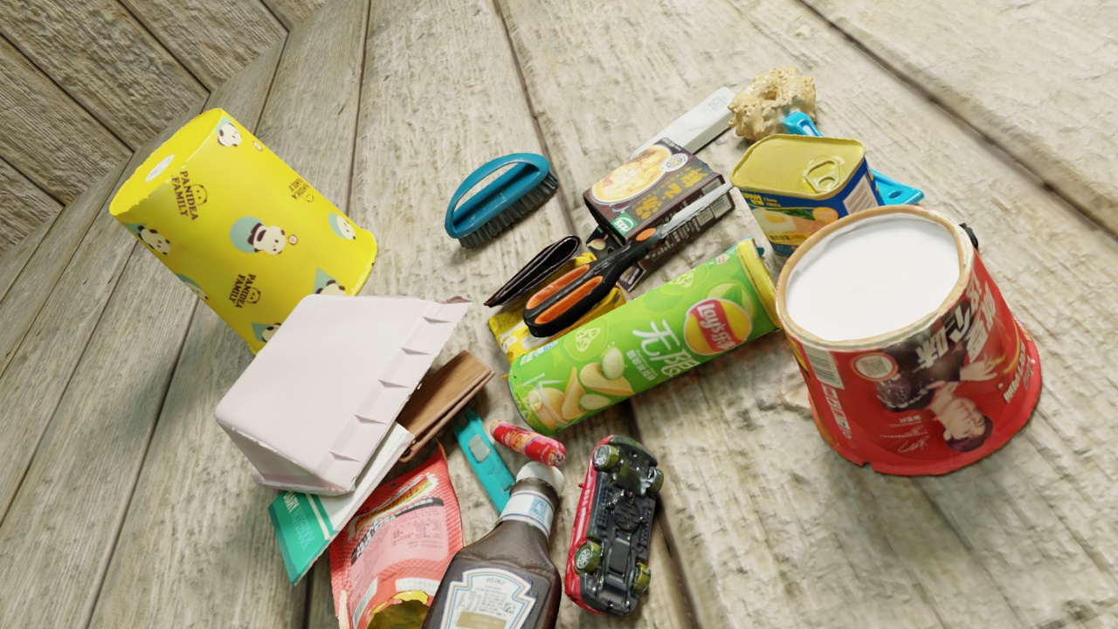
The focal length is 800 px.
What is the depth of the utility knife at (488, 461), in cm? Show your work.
Opposite edges: (460, 415), (508, 499)
Real size across the line of sight ≈ 8.2 cm
Size in the image = sqrt((508 - 460)^2 + (499 - 415)^2) = 97 px
Depth = focal length * real size / size in the image = 800 * 8.2 / 97 = 67.6 cm
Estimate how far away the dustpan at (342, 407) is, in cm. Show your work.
Opposite edges: (216, 417), (468, 302)
Real size across the line of sight ≈ 28.2 cm
Size in the image = sqrt((468 - 216)^2 + (417 - 302)^2) = 277 px
Depth = focal length * real size / size in the image = 800 * 28.2 / 277 = 81.4 cm
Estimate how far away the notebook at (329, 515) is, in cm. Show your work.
Opposite edges: (407, 429), (287, 575)
Real size across the line of sight ≈ 17.4 cm
Size in the image = sqrt((407 - 287)^2 + (575 - 429)^2) = 189 px
Depth = focal length * real size / size in the image = 800 * 17.4 / 189 = 73.7 cm
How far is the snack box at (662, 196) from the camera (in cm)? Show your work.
Opposite edges: (593, 252), (706, 163)
Real size across the line of sight ≈ 13.6 cm
Size in the image = sqrt((706 - 593)^2 + (252 - 163)^2) = 144 px
Depth = focal length * real size / size in the image = 800 * 13.6 / 144 = 75.6 cm
